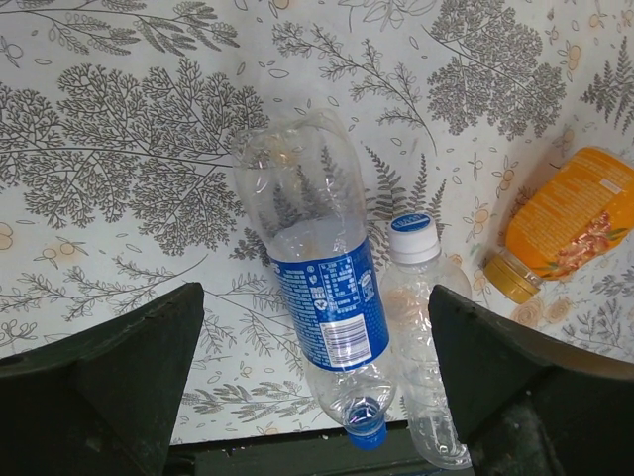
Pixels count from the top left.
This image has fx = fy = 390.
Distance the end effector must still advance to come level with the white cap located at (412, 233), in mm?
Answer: About 71 millimetres.
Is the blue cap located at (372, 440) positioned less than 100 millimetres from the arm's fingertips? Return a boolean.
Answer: False
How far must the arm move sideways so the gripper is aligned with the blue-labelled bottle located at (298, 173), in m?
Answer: Left by 0.010 metres.
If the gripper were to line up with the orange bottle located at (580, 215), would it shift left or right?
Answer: Right.
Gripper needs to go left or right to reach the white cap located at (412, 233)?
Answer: Right.
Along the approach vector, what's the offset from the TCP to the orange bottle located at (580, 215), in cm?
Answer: About 10.1 centimetres.
